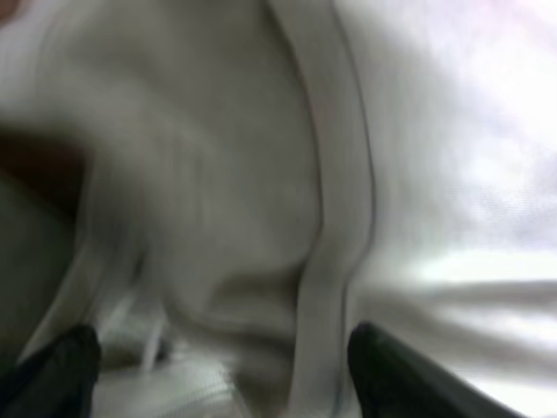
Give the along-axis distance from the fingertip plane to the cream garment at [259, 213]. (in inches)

1.0

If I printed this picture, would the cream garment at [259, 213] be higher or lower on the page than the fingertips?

higher

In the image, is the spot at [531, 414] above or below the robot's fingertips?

below

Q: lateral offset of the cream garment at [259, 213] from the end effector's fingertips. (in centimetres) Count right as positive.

1.1

